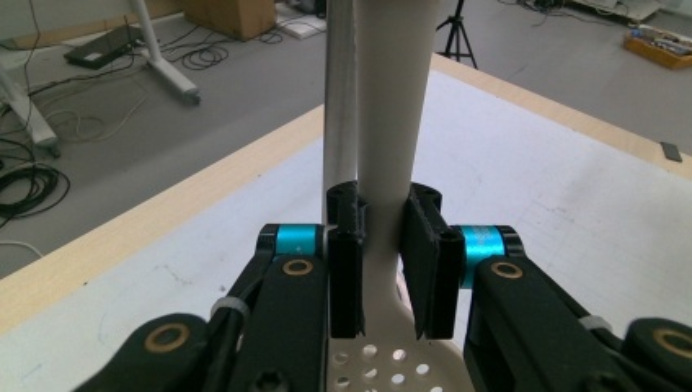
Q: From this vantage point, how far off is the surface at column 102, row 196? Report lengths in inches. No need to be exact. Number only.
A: 49
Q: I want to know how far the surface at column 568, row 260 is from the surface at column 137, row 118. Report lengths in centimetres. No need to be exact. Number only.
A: 169
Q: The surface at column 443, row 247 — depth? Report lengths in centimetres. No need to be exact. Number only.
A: 8
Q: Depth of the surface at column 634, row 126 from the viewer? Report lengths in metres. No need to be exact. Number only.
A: 1.76
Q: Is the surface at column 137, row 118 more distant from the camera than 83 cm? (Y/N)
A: Y
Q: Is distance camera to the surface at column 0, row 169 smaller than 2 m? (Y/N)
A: Y
